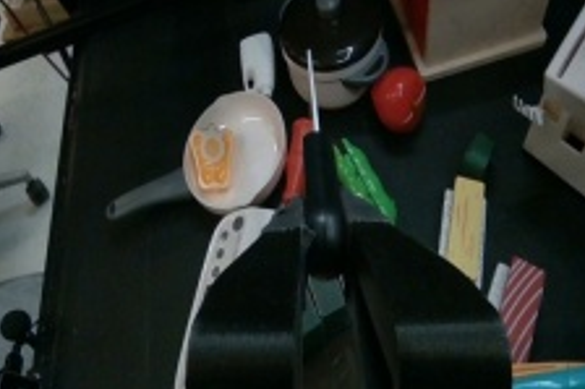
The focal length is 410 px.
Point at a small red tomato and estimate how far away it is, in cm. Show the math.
Pixel: (395, 92)
Endpoints: (372, 100), (424, 100)
Size in pixels = 424 - 372 = 52 px
Real size ≈ 5.4 cm
Distance from the camera = focal length × real size / size in pixels = 410 × 5.4 / 52 = 42.6 cm
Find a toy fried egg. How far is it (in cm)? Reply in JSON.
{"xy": [212, 160], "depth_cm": 45.8}
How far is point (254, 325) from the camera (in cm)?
7.9
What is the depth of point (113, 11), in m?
0.631
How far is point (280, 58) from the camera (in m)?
0.537
